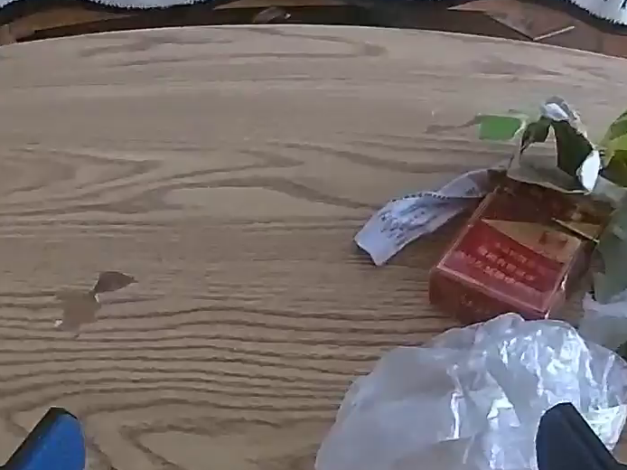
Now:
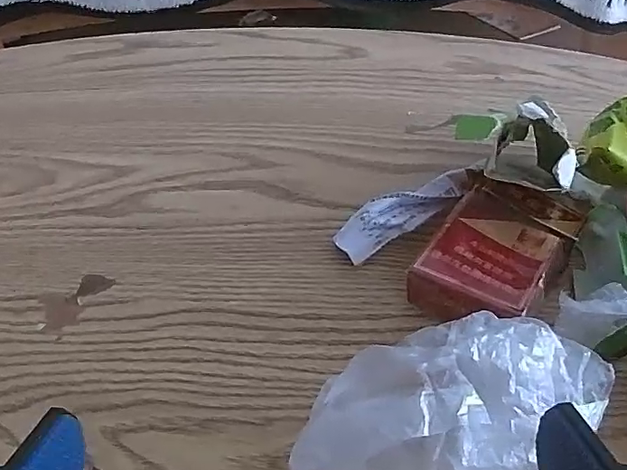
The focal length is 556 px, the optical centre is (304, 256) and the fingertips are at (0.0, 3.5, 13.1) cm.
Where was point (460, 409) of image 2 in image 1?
[490, 412]
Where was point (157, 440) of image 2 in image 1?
[176, 440]
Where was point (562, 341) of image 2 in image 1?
[587, 344]
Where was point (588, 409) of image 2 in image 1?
[612, 413]
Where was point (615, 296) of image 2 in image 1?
out of view
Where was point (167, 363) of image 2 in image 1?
[187, 362]
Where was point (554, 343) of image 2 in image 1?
[580, 346]
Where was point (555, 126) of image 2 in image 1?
[577, 127]
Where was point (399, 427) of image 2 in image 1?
[428, 429]
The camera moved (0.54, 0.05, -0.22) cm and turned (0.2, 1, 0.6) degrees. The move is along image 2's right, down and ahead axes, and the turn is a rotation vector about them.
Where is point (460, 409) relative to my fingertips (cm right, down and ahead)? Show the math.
Same point in image 1: (490, 412)
Lens distortion: too large to triangulate
Depth ~ 14.5 cm
Right of the camera ~ 4.3 cm
Down from the camera ~ 4.2 cm
From the fingertips = (right, down, depth) - fingertips = (4.3, 4.2, 14.5) - (0.0, 3.5, 13.1) = (4.3, 0.7, 1.4) cm
If I closed now, would that point be between the fingertips? maybe
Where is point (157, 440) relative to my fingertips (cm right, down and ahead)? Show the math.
Same point in image 1: (176, 440)
Lens distortion: too large to triangulate
Depth ~ 21.0 cm
Right of the camera ~ -5.9 cm
Down from the camera ~ 7.4 cm
From the fingertips = (right, down, depth) - fingertips = (-5.9, 7.4, 21.0) - (0.0, 3.5, 13.1) = (-5.9, 3.9, 7.9) cm
If I closed now, would that point be between the fingertips? no
